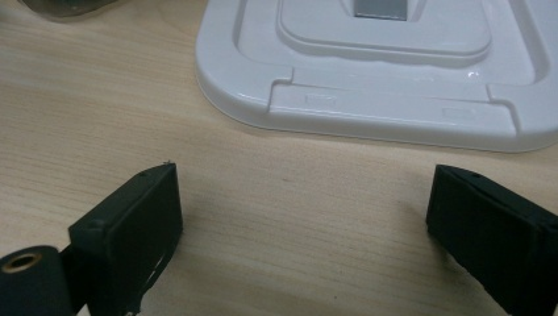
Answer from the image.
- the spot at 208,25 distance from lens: 129 millimetres
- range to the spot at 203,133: 118 millimetres
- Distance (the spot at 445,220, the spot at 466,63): 82 millimetres
